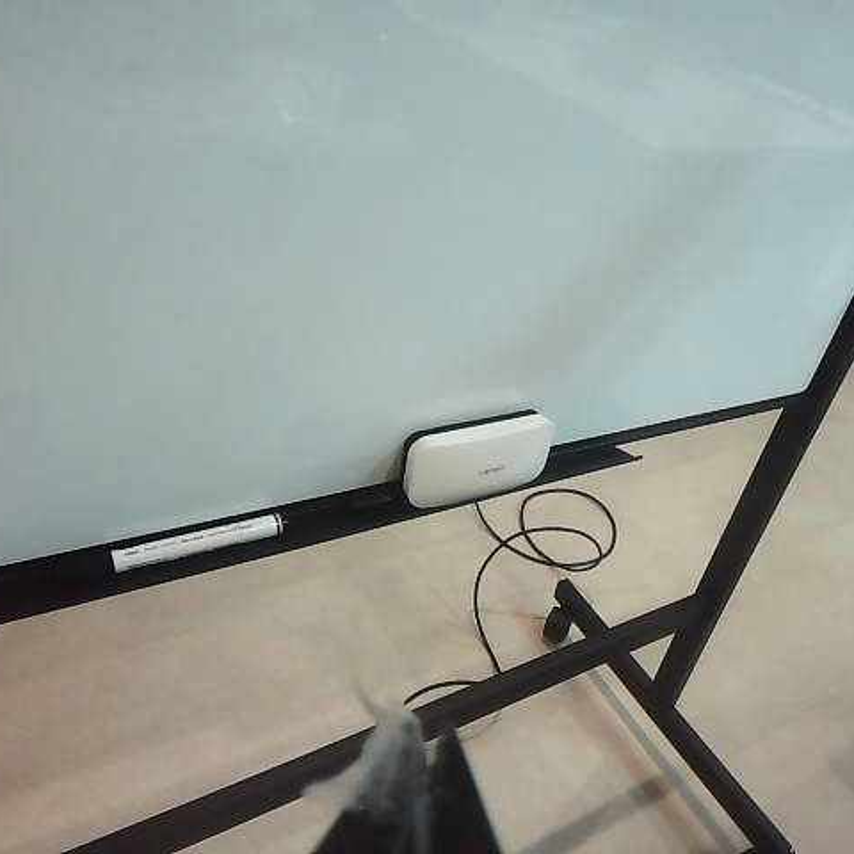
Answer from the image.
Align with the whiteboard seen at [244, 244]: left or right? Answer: Left
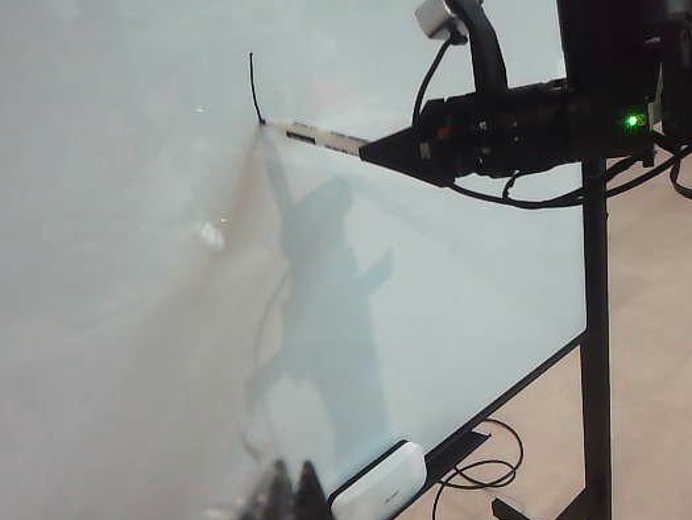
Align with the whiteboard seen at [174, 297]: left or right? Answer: Left
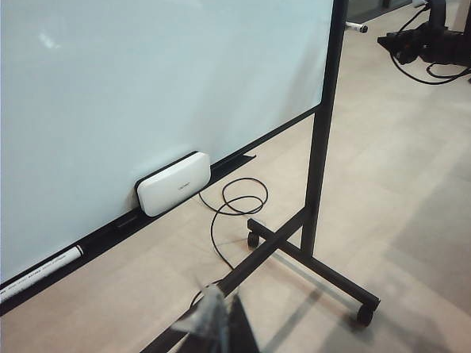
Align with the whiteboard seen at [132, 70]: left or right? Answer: Left
